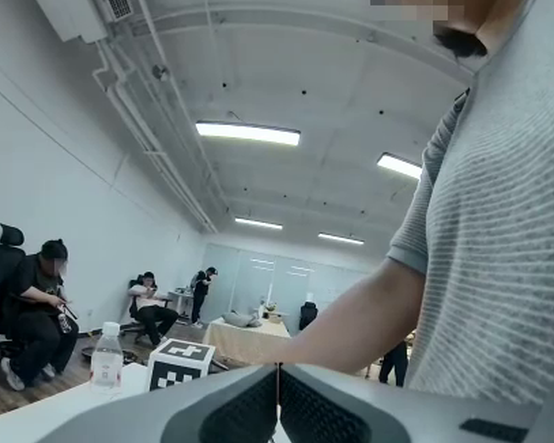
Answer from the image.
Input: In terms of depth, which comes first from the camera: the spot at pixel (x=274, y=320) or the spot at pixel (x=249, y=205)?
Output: the spot at pixel (x=274, y=320)
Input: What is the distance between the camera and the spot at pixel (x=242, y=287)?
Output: ~17.4 feet
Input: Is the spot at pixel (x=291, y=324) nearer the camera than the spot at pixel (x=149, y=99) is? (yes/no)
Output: no
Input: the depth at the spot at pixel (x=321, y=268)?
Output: ~18.3 feet
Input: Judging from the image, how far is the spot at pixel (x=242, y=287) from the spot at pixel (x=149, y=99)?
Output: ~15.2 feet
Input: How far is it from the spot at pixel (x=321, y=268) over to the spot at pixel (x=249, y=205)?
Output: ~8.9 feet
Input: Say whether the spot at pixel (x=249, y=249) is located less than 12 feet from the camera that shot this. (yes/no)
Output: no
